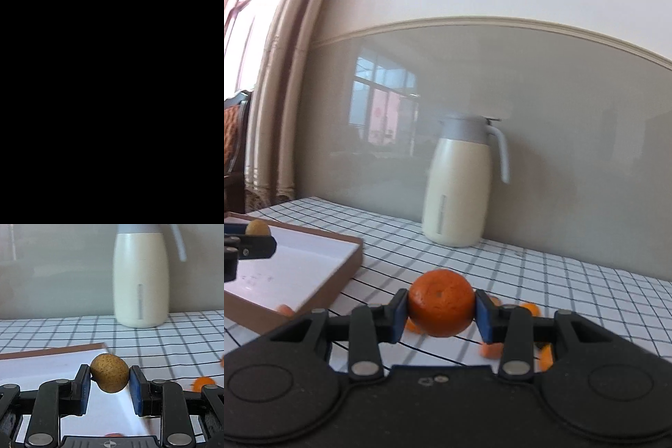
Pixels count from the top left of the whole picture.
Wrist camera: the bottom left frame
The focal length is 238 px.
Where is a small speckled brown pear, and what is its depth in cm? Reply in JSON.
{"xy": [109, 373], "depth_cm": 14.3}
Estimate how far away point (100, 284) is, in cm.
65.1
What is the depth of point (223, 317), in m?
0.59
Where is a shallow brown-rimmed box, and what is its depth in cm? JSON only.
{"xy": [10, 371], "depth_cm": 35.7}
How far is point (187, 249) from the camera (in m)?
0.61
